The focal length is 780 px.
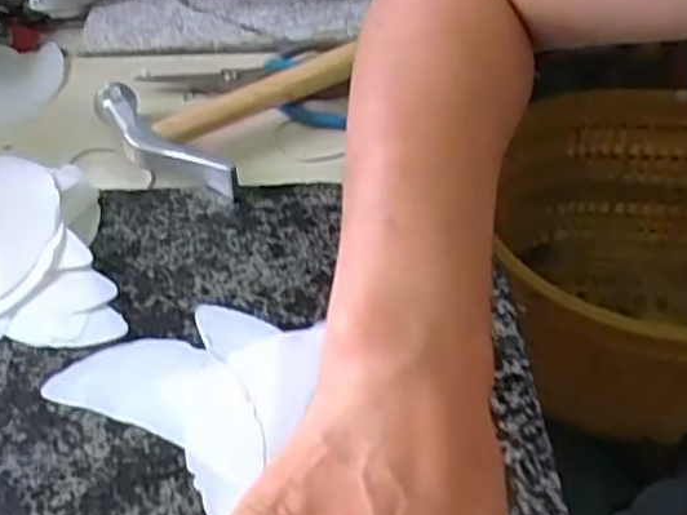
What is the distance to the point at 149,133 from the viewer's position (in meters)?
0.470

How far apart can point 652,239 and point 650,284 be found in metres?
0.071

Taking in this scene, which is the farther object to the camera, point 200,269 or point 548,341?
point 548,341

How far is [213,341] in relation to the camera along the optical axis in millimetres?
383

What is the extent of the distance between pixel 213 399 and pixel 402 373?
0.424 feet

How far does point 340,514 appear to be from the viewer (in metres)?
0.239

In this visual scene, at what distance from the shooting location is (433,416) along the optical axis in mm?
257

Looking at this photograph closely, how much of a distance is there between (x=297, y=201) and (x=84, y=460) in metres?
0.185

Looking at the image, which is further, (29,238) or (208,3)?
(208,3)

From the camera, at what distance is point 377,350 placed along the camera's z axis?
10.39 inches

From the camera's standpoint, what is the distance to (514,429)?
14.16 inches

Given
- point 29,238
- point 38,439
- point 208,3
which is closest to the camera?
point 38,439

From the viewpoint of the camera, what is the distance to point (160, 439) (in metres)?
0.347

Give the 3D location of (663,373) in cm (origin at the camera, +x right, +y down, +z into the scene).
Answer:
(35.4, 12.7, 97.5)

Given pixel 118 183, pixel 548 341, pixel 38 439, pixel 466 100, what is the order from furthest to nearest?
pixel 548 341, pixel 118 183, pixel 38 439, pixel 466 100

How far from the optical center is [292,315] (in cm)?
39.7

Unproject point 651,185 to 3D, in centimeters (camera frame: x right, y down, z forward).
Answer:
(46.1, -11.6, 128.3)

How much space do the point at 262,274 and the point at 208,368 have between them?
0.063 meters

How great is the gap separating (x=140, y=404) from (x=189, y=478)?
4.2 cm

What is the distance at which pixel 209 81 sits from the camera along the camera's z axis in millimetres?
548

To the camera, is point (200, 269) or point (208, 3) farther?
point (208, 3)

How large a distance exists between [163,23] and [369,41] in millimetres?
330

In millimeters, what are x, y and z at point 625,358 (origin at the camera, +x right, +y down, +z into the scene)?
(315, 111, 977)
